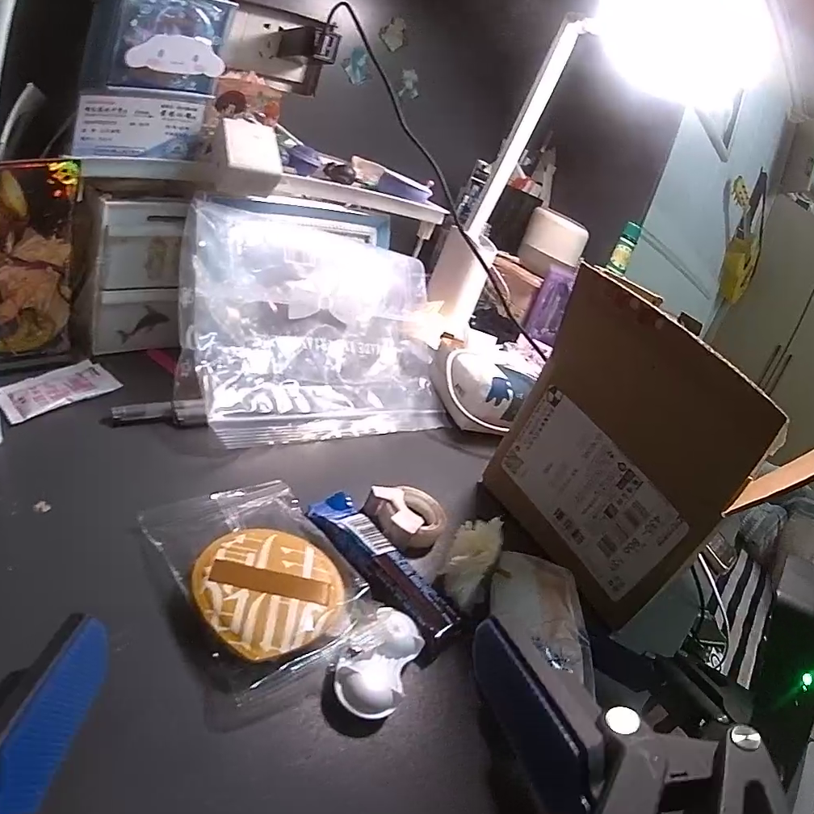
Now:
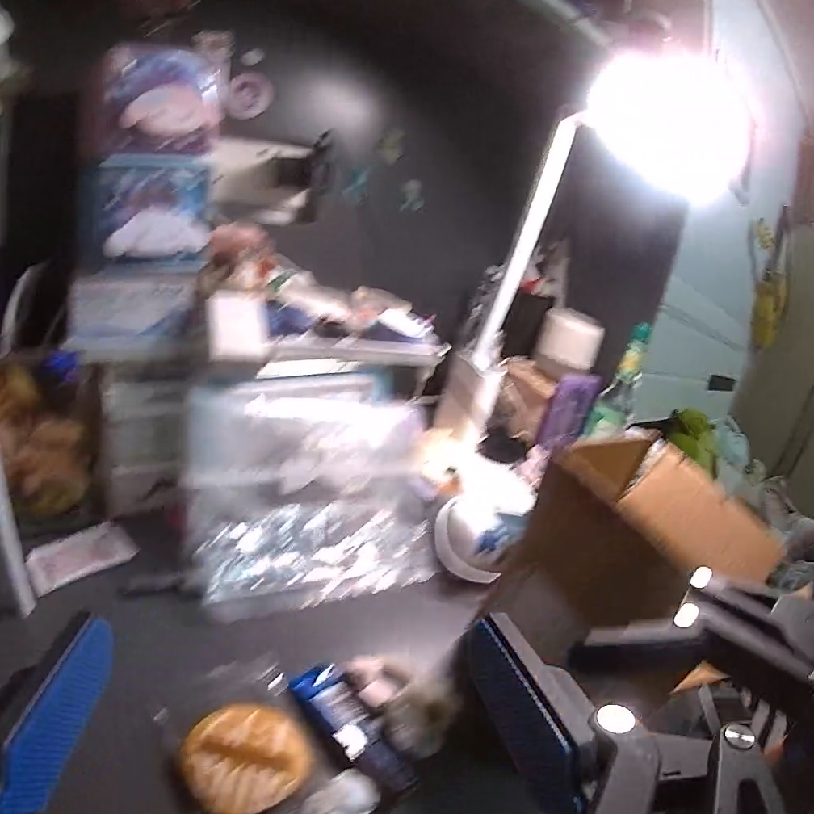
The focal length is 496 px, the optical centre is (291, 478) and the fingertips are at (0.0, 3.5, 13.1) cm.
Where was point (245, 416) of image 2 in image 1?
[252, 236]
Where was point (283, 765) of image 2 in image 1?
[313, 595]
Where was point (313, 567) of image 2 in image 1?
[318, 401]
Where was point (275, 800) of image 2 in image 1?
[309, 637]
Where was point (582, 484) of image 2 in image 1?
[621, 287]
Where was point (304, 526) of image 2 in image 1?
[308, 360]
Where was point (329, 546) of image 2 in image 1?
[333, 383]
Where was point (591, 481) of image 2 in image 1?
[627, 293]
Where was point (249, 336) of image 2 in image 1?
[264, 155]
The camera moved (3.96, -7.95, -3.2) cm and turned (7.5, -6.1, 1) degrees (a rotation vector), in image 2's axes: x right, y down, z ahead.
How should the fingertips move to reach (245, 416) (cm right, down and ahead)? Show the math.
Same point in image 1: (252, 236)
Lens distortion: too large to triangulate
Depth by eye: about 37.3 cm
Right of the camera = (x - centre x) * depth / focal length = (245 - 291) * 37.3 / 496 = -3.5 cm
Down from the camera = (y - centre y) * depth / focal length = (416 - 478) * 37.3 / 496 = -4.7 cm
From the fingertips = (right, down, depth) - fingertips = (-3.5, -4.7, 37.3) - (0.0, 3.5, 13.1) = (-3.5, -8.2, 24.2) cm
Between the fingers? no
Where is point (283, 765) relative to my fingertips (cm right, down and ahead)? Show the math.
Same point in image 1: (313, 595)
Lens distortion: too large to triangulate
Depth by eye: about 24.3 cm
Right of the camera: about -0.4 cm
Down from the camera: about 15.9 cm
From the fingertips = (right, down, depth) - fingertips = (-0.4, 15.9, 24.3) - (0.0, 3.5, 13.1) = (-0.4, 12.4, 11.2) cm
Between the fingers? no
